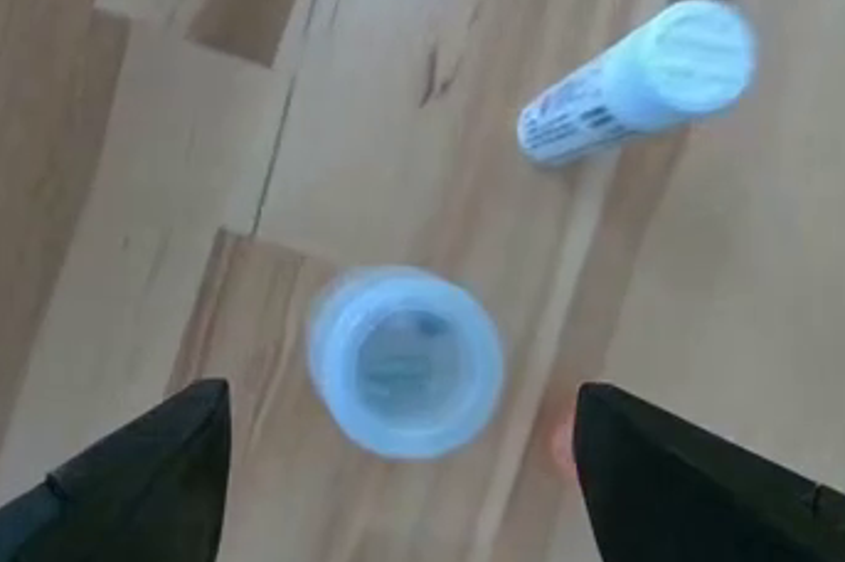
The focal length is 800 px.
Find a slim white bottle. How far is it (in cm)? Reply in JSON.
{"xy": [634, 80], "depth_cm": 13.0}
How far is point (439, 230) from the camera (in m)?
0.20
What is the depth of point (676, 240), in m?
0.20
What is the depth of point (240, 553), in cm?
19.6
